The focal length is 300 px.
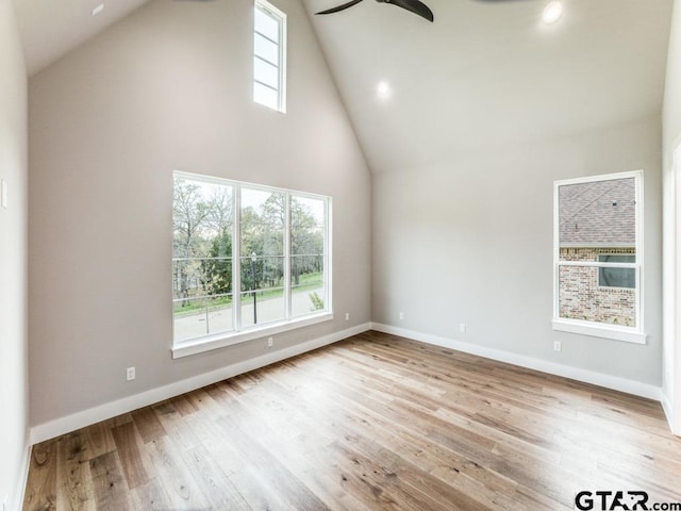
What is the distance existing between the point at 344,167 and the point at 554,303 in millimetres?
3503

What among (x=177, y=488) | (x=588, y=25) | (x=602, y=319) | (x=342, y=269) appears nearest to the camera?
(x=177, y=488)

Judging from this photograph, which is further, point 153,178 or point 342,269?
point 342,269

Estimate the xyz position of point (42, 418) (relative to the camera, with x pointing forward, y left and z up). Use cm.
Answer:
(238, 234, -128)

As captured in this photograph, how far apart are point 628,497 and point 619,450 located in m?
0.55

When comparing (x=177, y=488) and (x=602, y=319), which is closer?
(x=177, y=488)

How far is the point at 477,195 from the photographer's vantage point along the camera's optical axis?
4.28 meters

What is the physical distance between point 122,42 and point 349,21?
263 cm

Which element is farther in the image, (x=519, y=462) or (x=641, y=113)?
(x=641, y=113)

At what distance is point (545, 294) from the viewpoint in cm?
374

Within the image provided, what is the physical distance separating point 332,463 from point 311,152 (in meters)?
3.77

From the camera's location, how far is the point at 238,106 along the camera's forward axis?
3.58m

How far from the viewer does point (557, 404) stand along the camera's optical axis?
117 inches

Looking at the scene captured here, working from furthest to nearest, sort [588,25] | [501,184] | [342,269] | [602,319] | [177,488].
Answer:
[342,269] > [501,184] > [602,319] > [588,25] > [177,488]

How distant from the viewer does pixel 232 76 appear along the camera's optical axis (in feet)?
11.5

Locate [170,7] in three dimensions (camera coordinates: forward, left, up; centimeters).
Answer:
(302, 169, 247)

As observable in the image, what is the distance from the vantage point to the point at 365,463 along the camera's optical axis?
2150mm

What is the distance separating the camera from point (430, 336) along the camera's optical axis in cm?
481

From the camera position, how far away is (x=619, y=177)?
3277 mm

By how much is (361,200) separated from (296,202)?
54.9 inches

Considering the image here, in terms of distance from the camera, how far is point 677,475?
2.03 m

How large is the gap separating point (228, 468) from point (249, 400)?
36.6 inches

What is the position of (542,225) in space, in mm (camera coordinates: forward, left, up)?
(3746, -2493, 375)
